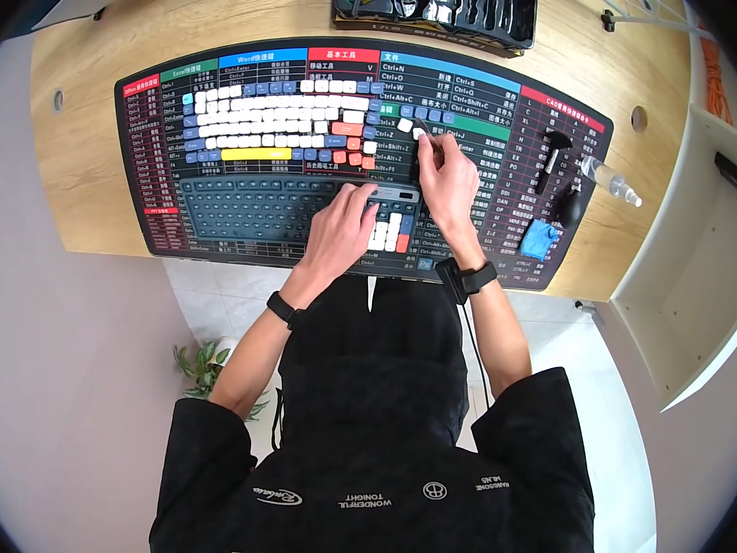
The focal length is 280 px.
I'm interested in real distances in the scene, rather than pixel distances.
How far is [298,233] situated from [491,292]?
319 millimetres

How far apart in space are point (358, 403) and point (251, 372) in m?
0.168

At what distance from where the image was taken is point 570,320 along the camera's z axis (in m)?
1.539

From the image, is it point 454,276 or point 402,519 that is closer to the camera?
point 402,519

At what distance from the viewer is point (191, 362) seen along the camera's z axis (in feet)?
6.497

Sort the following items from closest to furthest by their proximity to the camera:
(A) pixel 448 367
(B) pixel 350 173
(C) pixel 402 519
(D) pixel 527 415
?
(C) pixel 402 519
(D) pixel 527 415
(B) pixel 350 173
(A) pixel 448 367

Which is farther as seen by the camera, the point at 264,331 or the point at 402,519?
the point at 264,331

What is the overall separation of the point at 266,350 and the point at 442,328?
0.328m

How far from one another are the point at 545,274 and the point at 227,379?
615mm

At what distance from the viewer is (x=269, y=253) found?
506 mm

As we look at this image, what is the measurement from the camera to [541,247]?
1.503 feet

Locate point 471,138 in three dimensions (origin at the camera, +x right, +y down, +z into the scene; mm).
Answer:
(151, -203, 359)

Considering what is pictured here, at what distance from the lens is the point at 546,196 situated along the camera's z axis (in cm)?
41.1

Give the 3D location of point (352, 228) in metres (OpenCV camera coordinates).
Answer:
(-0.020, -0.060, 0.349)

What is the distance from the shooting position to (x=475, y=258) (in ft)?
1.166

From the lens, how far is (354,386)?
0.427m

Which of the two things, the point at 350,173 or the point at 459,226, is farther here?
the point at 350,173

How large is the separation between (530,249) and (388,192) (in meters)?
0.290

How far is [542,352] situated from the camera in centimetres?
170.1

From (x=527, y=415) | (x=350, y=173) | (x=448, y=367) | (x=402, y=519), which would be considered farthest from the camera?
(x=448, y=367)

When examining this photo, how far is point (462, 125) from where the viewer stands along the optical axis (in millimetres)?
345

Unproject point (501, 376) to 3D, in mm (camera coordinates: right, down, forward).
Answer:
(189, 140, 350)

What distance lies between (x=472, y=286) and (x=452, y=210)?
0.337 ft
